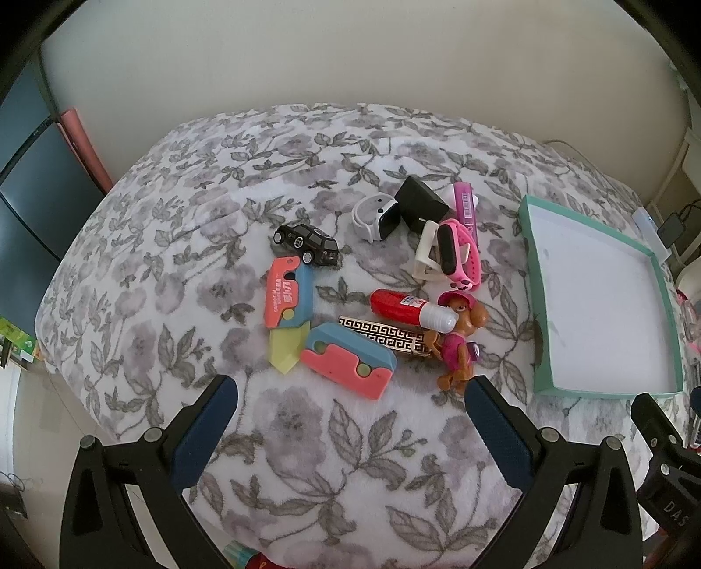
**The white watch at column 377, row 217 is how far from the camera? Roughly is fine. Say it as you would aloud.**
Twenty-six centimetres.

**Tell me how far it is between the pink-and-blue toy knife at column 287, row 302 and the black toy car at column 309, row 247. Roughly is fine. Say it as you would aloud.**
Six centimetres.

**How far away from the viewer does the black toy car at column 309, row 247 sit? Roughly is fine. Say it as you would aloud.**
Twenty-five centimetres.

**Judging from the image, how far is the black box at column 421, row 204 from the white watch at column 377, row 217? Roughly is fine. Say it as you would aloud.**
Five centimetres.

